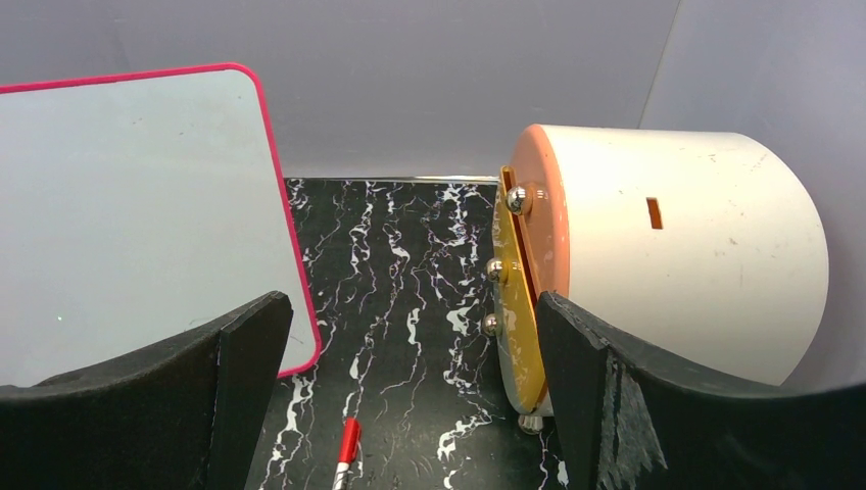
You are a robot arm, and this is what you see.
**Question:** Ignoring the half of the frame that the part of the blank whiteboard at pixel (x=148, y=240) is missing from, which half remains to look at, left or right?
**Answer:** left

**Question:** Which side of the frame should the arm head for if it wants to avoid the blank whiteboard at pixel (x=148, y=240): left or right?
**Answer:** right

